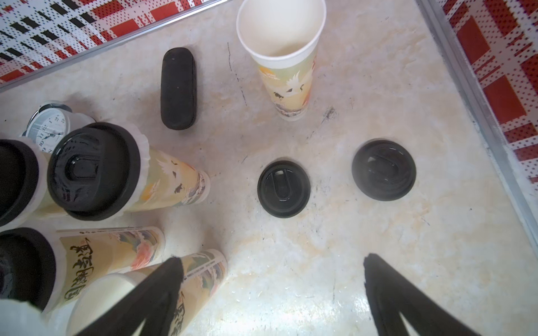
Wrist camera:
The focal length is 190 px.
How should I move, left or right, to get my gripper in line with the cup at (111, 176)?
left
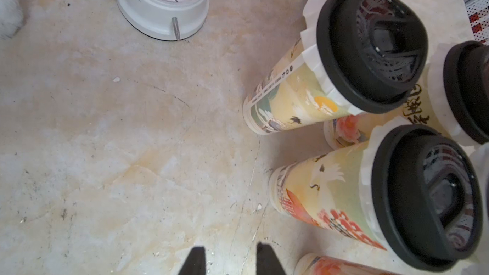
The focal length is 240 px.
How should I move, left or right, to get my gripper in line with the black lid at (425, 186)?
right
